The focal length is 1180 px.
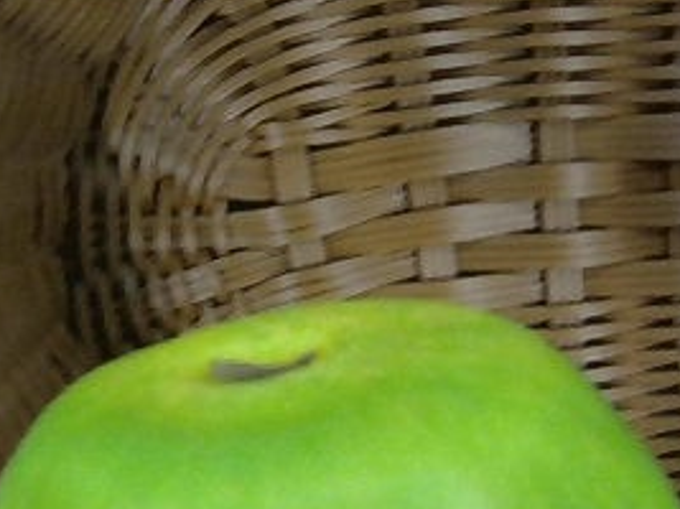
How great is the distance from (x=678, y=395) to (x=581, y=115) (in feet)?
0.240

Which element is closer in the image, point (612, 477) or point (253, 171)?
point (612, 477)

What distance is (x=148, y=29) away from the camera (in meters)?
0.259

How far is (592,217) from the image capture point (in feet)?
0.936

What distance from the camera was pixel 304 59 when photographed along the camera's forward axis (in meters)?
0.267

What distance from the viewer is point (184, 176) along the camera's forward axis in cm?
26.5

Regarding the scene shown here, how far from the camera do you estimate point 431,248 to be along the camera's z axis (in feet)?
0.916

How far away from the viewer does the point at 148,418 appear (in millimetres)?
138

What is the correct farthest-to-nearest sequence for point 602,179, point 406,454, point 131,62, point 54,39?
1. point 602,179
2. point 131,62
3. point 54,39
4. point 406,454

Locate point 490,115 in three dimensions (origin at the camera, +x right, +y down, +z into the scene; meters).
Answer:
(0.035, -0.032, 0.276)

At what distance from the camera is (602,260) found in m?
0.287

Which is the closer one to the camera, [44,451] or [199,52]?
[44,451]

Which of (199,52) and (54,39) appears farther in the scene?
(199,52)

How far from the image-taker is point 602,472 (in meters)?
0.141

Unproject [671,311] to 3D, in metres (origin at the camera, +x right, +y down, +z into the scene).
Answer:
(0.079, 0.014, 0.293)

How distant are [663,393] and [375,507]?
7.45 inches

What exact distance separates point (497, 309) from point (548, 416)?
13.9 centimetres

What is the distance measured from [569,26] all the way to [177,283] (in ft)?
0.357

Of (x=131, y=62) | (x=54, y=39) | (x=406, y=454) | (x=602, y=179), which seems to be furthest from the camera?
(x=602, y=179)

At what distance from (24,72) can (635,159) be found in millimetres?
145

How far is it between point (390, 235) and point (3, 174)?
3.60 inches

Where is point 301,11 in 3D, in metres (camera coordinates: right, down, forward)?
(-0.009, -0.055, 0.264)

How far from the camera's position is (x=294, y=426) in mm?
132
